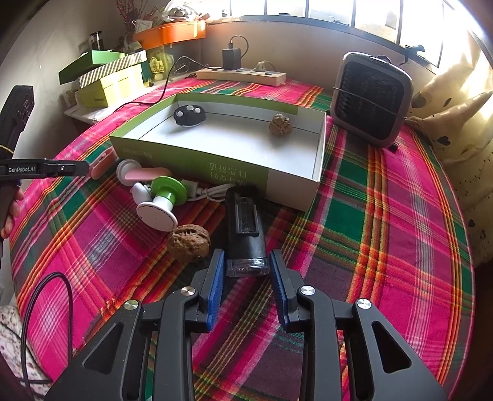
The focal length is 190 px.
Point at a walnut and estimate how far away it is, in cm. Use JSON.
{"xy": [189, 243], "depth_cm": 11.2}
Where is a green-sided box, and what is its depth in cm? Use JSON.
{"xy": [191, 160], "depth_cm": 15.6}
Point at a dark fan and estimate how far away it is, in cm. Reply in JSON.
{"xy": [371, 98], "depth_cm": 18.6}
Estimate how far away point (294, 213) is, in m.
0.155
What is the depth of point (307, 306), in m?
0.068
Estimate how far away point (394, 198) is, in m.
0.167
